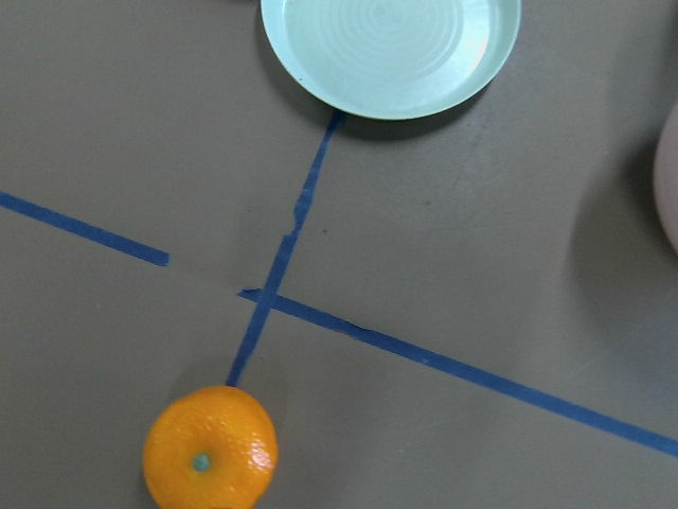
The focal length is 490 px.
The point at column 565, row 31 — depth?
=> 36.3 cm.
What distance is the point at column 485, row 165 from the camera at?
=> 34.5 cm.
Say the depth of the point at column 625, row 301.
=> 33.0 cm.
